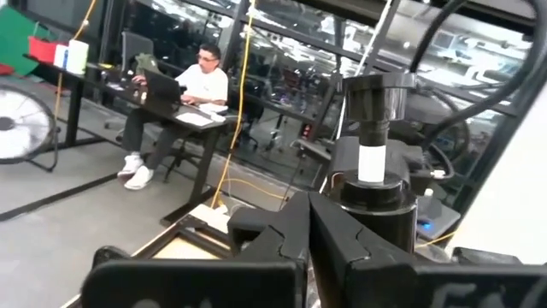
How much distance separates the camera from point (478,55) (meters)? Number only.
2.89

Compute the depth of point (67,168) in camera coordinates. [meters] Number only.
2.37

In this picture, how far from the camera is point (81,48) (meters)? Number only.
2.09

